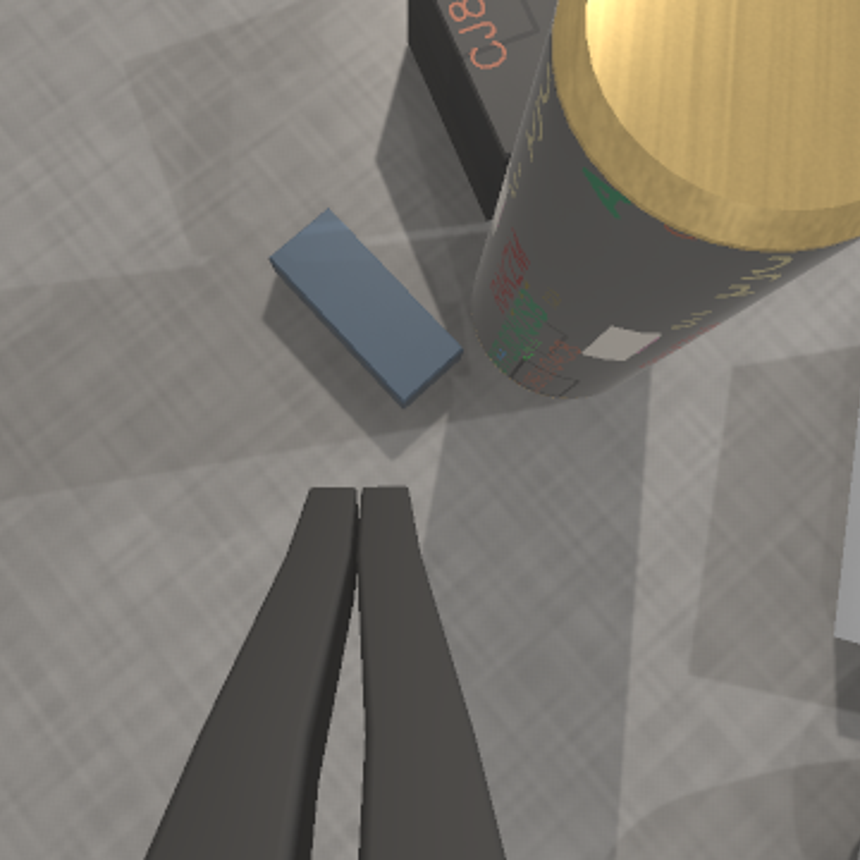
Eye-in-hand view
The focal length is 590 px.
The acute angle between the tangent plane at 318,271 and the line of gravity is 90°.
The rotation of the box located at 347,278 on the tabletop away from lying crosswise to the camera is 47°.
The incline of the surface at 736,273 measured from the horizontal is 90°.
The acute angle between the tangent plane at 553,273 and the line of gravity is 0°.
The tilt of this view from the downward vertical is 9°.
